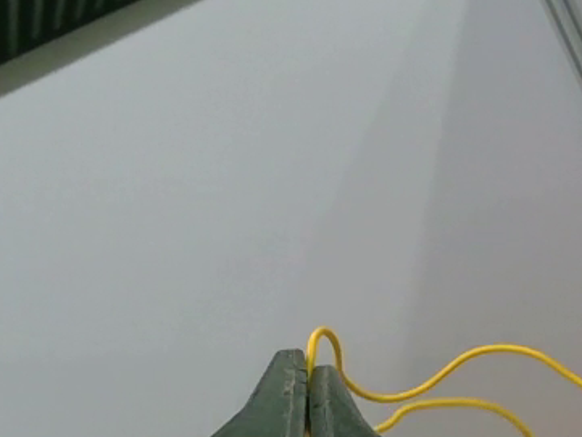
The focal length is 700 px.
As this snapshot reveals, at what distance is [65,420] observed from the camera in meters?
0.730

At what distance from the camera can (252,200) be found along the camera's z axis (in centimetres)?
83.2

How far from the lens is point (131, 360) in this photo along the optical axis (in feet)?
2.501

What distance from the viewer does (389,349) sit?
34.84 inches

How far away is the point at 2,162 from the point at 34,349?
196mm

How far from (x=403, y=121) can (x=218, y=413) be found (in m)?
0.440

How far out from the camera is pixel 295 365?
138 mm

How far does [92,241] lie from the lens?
759 millimetres

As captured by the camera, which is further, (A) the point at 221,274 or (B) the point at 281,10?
(B) the point at 281,10

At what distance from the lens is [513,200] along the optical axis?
981 millimetres

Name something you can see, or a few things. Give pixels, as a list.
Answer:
- pinched yellow cable [513,349]

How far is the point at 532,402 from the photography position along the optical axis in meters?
0.965

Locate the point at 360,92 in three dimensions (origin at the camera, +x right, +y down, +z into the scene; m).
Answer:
(0.089, -0.157, 0.902)

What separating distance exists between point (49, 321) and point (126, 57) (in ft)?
0.986

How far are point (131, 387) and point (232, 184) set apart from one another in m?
0.258

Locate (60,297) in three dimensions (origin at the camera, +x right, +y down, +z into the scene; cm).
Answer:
(-24.4, 8.5, 74.0)

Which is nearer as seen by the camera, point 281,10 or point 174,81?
point 174,81

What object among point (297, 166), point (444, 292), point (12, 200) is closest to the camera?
point (12, 200)
